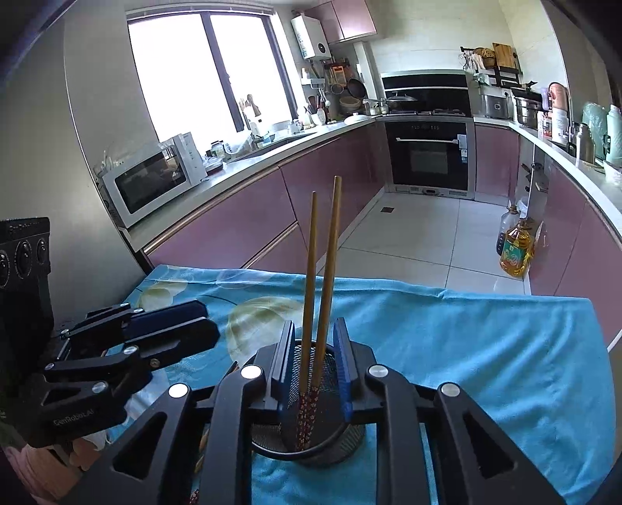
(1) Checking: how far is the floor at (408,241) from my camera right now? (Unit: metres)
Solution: 1.606 metres
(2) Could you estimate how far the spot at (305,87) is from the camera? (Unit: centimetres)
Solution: 180.1 centimetres
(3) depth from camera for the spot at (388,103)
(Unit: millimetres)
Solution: 1876 millimetres
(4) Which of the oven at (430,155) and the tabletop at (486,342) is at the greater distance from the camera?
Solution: the oven
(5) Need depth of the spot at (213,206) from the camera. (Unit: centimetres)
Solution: 83.6 centimetres
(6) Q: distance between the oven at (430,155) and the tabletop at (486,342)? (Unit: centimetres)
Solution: 214.4 centimetres
